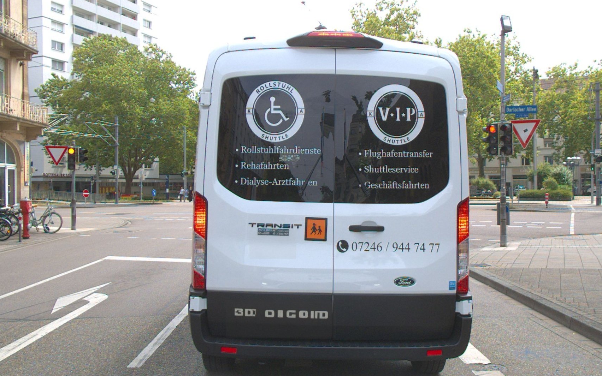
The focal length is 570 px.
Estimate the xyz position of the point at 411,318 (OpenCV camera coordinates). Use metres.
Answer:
(0.73, 0.83, 3.76)

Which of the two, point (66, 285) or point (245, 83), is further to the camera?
point (66, 285)

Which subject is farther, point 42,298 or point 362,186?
point 42,298

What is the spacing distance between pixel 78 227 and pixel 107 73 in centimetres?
5345

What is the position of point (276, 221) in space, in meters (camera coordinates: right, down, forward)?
(-0.16, 0.21, 3.78)

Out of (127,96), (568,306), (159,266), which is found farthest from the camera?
(127,96)

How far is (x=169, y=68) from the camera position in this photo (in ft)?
261

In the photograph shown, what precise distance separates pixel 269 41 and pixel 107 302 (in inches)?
207

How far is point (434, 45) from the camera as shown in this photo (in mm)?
4042

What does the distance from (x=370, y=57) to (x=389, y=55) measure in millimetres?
138

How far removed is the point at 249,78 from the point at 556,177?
60.1 meters

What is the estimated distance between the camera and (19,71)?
30.0 metres

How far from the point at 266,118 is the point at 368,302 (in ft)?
4.34

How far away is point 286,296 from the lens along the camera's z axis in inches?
146

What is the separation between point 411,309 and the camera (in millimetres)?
3699

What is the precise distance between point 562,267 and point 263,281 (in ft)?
25.5

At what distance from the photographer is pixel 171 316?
6.79m

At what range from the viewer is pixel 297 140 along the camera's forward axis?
3.90m

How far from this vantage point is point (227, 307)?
12.2ft

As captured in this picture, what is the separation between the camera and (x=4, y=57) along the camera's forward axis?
28522 mm

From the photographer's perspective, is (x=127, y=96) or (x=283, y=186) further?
(x=127, y=96)

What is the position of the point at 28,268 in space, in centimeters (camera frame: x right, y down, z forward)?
(-572, 161, 1214)

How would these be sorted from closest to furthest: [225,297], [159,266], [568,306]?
[225,297], [568,306], [159,266]
